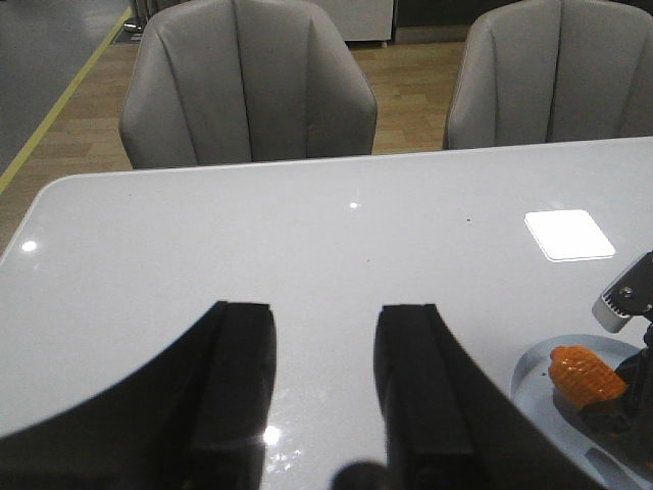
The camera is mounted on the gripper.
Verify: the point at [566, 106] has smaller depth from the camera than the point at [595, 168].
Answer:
no
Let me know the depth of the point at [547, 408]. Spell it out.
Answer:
nineteen inches
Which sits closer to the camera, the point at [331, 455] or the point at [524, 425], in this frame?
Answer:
the point at [524, 425]
